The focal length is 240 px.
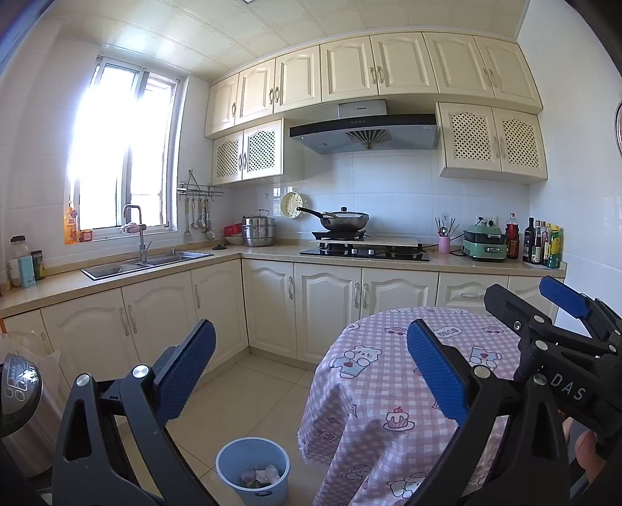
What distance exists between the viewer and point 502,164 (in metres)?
1.020

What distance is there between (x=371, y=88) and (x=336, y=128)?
37.0 centimetres

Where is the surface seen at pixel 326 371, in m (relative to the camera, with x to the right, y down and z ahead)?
(0.033, 0.254, 0.473)

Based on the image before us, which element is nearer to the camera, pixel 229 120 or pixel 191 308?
pixel 191 308

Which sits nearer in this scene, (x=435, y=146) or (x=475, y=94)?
(x=475, y=94)

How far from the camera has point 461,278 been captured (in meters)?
1.019

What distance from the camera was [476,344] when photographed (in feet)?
1.534

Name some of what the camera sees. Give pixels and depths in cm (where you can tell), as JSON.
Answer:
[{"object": "silver appliance", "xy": [20, 393]}, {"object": "light blue trash bin", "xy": [253, 471]}, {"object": "sink", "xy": [148, 265]}, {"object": "wok", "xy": [346, 222], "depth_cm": 147.6}, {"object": "round table", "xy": [389, 389], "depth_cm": 36.6}]

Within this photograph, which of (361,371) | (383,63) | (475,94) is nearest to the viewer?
(361,371)

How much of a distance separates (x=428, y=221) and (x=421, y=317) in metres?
1.092

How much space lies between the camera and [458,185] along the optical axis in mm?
1425

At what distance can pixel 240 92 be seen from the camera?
158.5cm

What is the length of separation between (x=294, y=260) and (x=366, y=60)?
4.550 feet

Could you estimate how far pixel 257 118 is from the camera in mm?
1567

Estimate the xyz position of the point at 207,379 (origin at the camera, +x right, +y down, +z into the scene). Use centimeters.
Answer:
(-65.8, 79.3, 126.7)

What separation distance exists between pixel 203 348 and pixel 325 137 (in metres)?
1.525

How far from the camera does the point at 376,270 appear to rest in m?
1.202

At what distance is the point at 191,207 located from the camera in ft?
5.858
